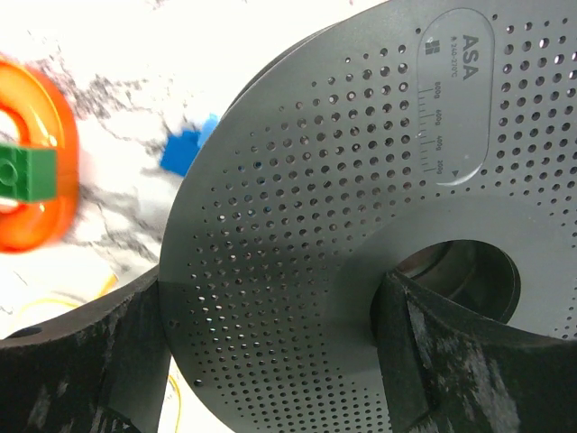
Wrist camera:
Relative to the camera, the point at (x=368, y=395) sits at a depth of 138 mm.
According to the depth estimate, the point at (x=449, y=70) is 86 mm from the camera.
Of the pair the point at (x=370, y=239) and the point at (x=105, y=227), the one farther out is the point at (x=105, y=227).
